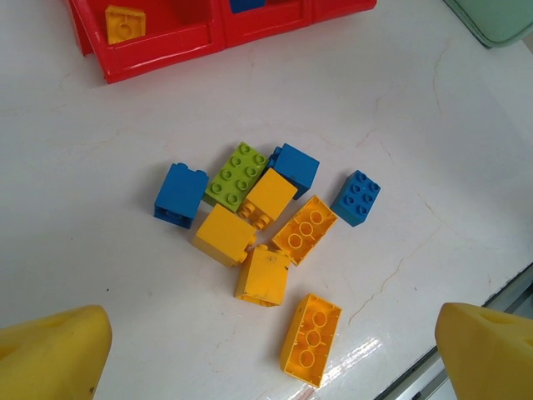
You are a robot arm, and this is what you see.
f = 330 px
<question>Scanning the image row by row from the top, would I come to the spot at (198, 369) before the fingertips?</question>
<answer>No.</answer>
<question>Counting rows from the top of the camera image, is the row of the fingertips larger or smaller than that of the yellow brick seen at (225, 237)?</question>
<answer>Larger.</answer>
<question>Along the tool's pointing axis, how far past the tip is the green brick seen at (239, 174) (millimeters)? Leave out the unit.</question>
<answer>202</answer>
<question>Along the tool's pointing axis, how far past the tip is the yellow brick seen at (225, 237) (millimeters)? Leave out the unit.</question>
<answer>147</answer>
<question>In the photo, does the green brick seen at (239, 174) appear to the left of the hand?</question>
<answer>Yes.</answer>
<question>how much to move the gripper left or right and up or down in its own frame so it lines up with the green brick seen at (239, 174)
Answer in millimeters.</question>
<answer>27 left, 34 down</answer>
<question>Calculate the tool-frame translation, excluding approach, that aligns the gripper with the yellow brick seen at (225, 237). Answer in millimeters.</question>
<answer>35 left, 64 down</answer>
